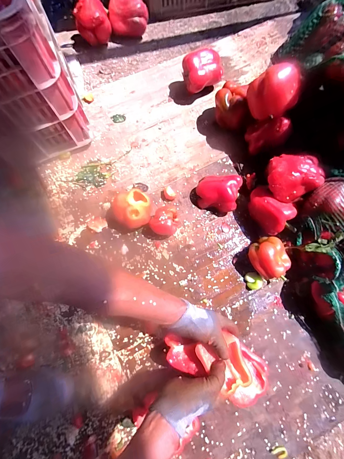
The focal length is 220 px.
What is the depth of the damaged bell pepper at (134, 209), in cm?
53.4
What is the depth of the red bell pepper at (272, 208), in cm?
52.5
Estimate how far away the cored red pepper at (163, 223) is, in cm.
52.7
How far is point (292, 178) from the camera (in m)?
0.449
